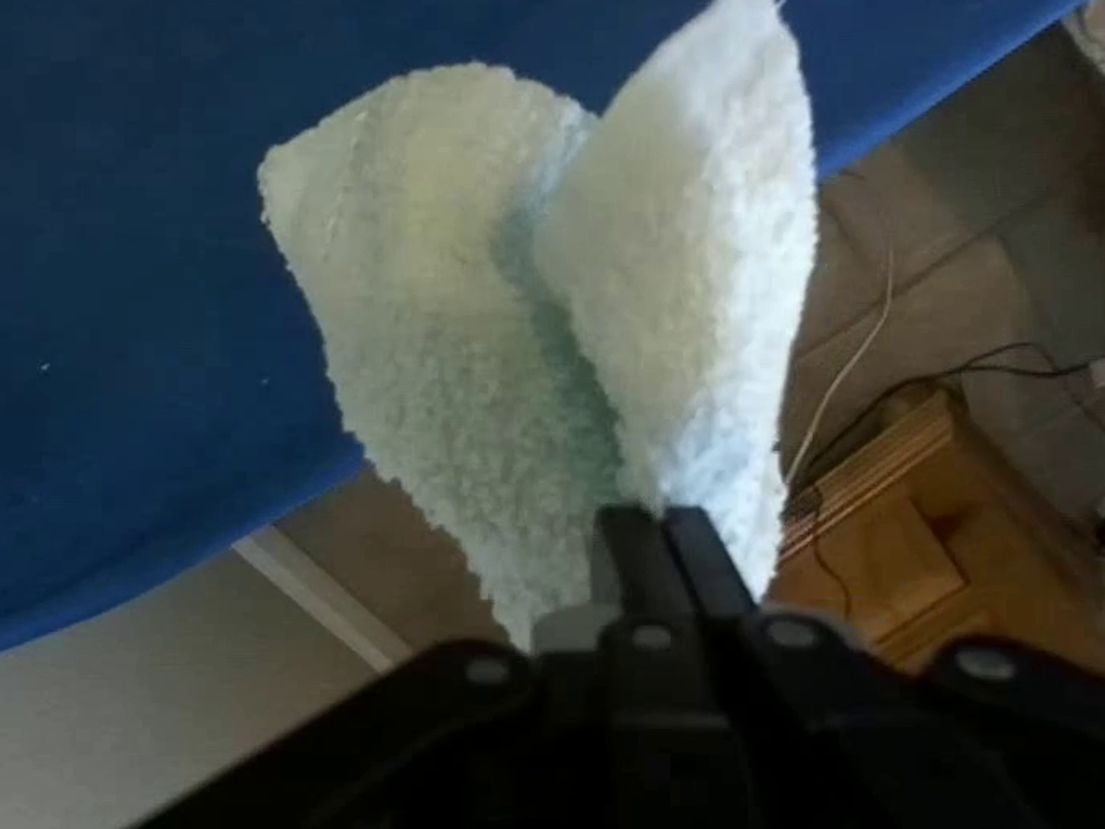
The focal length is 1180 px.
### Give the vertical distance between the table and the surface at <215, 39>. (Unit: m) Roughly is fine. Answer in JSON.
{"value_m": 0.00}

